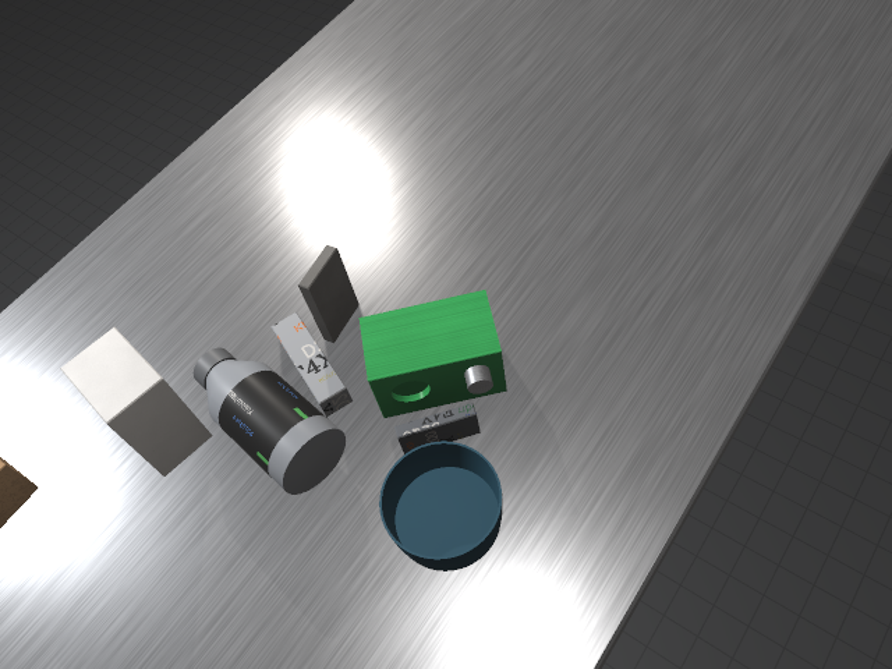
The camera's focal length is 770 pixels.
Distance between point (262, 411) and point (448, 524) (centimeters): 13.9
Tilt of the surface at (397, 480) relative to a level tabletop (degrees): 85
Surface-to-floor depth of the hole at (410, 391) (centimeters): 0.5
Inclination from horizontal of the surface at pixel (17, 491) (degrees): 90
